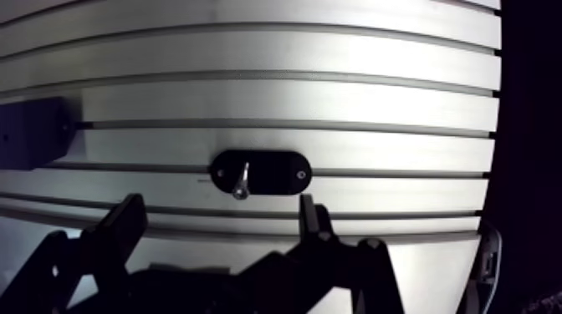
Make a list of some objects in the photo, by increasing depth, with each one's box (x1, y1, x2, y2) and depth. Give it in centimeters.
dark blue block: [0, 98, 75, 170]; 27.5 cm
black oval plate: [209, 150, 312, 195]; 31.9 cm

